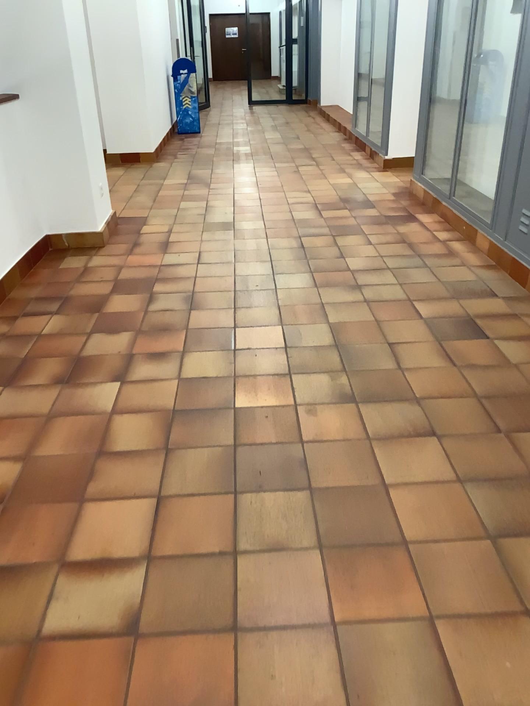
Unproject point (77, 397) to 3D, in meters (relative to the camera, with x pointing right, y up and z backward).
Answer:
(-0.79, -0.22, -2.49)

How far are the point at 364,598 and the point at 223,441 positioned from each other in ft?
2.71

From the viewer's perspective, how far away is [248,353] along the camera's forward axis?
2.80 meters

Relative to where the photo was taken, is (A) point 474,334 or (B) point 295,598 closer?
(B) point 295,598

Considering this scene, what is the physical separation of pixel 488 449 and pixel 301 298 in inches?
60.9

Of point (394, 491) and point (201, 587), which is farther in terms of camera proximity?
point (394, 491)

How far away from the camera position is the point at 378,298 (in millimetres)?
3348

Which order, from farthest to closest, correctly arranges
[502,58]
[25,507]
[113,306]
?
[502,58]
[113,306]
[25,507]

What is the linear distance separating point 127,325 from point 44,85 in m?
1.85

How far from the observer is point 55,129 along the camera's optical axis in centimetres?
394

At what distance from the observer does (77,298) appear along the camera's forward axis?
3477 millimetres

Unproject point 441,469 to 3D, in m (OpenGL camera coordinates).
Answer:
(0.61, -0.42, -2.01)

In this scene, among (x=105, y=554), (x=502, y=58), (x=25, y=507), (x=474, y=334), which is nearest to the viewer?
(x=105, y=554)

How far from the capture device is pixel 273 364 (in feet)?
8.85

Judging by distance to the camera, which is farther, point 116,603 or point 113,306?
point 113,306

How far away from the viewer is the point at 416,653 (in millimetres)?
1402

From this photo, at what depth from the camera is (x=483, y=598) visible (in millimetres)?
1538

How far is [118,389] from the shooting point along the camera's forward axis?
8.33ft

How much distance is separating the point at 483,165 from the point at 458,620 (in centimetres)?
382

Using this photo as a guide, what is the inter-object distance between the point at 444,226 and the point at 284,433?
2.96m

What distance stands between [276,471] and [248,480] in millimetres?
104

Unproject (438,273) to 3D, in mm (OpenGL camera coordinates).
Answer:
(1098, 454, -3684)

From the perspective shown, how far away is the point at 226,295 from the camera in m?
3.44
